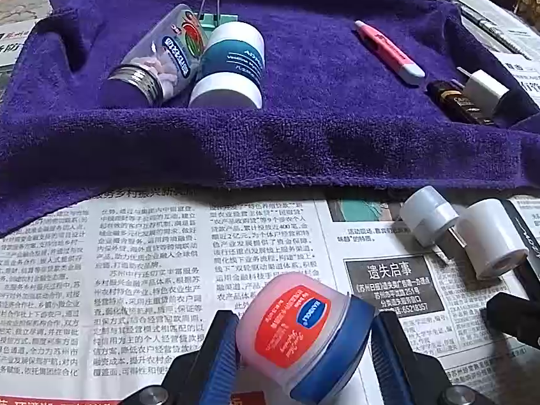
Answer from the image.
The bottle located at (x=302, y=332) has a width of 0.034 m.
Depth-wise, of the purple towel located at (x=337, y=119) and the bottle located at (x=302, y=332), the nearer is the bottle.
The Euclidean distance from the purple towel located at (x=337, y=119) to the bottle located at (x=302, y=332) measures 0.103 m.
